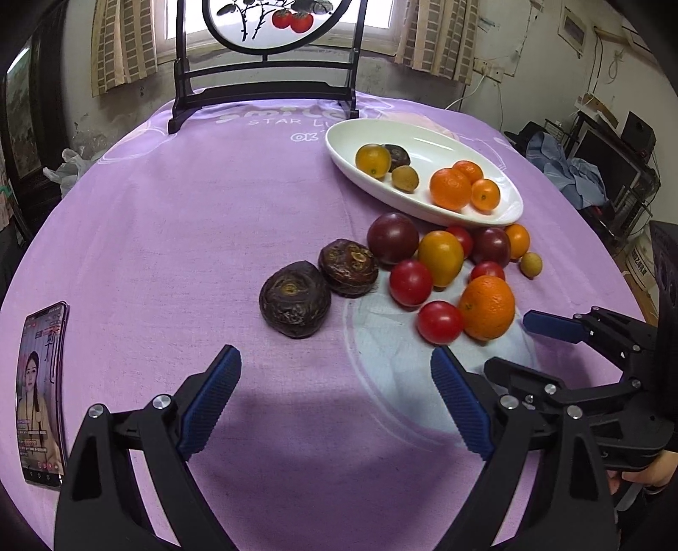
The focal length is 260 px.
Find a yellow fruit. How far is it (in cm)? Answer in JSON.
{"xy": [441, 257], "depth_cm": 17.3}
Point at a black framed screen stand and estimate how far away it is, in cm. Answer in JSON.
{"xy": [263, 85], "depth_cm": 39.1}
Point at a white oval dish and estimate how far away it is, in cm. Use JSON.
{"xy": [424, 140], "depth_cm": 35.1}
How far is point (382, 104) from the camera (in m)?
0.490
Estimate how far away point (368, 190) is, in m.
0.225
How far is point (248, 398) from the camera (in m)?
0.128
